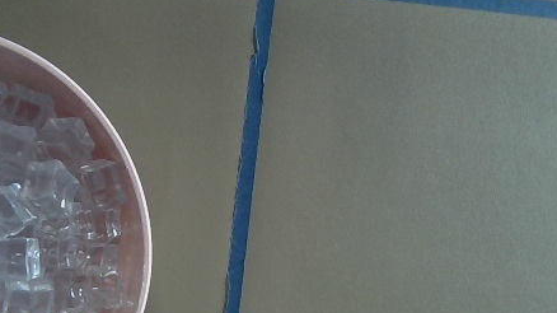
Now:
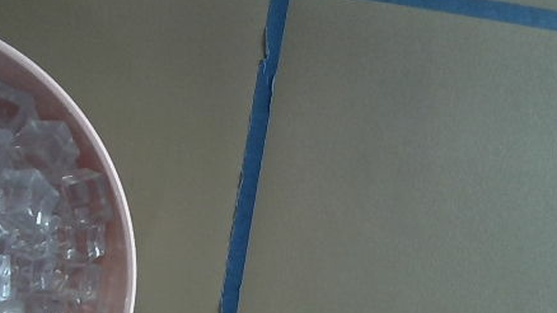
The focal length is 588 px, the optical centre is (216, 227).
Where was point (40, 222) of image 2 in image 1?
[64, 206]
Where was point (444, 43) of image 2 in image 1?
[417, 31]
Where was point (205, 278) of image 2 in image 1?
[212, 254]
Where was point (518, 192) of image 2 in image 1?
[492, 162]
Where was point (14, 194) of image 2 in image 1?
[40, 183]
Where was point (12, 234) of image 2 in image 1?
[39, 220]
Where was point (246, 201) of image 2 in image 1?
[245, 183]
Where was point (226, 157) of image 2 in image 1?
[226, 144]
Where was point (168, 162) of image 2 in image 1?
[173, 151]
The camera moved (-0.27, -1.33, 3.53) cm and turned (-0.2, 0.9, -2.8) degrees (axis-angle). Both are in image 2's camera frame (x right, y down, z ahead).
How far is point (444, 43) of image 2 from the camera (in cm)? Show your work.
Same point in image 1: (417, 31)
Lens distortion: small
Without the rotation = (417, 31) rotated by (0.2, -0.9, 2.8) degrees = (416, 40)
Disparity in x = 416 - 444 = -28 px
Pixels from centre = 416 - 216 = 200 px
Depth = (focal length × move right - pixels from centre × move ahead) / disparity = (588 × (-0.27) - 200 × 3.53) / (-28) = (-158.76 - 706) / (-28) = -864.76 / (-28) = 30.9 cm
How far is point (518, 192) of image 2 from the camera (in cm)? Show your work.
Same point in image 1: (492, 162)
Lens distortion: small
Without the rotation = (492, 162) rotated by (0.2, -0.9, 2.8) degrees = (484, 174)
Disparity in x = 484 - 518 = -34 px
Pixels from centre = 484 - 216 = 268 px
Depth = (focal length × move right - pixels from centre × move ahead) / disparity = (588 × (-0.27) - 268 × 3.53) / (-34) = (-158.76 - 946.04) / (-34) = -1104.8 / (-34) = 32.5 cm
